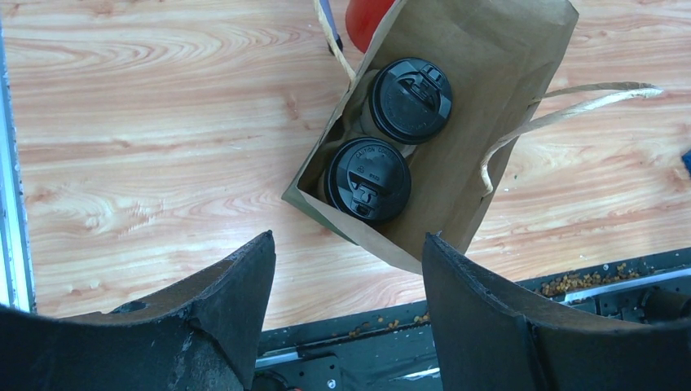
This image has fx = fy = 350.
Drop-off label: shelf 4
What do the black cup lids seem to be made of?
Black plastic
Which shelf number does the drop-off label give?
The label gives shelf 4.
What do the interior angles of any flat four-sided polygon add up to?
They add up to 360 degrees.
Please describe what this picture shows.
A gripper with two dark fingers is above a light wood-patterned surface, where a brown paper carrier holds two cups with black lids and a red object sits behind it.
The spot at (602,259): less than 24 cm from camera? Return a boolean.
False
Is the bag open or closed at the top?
The bag is open at the top.
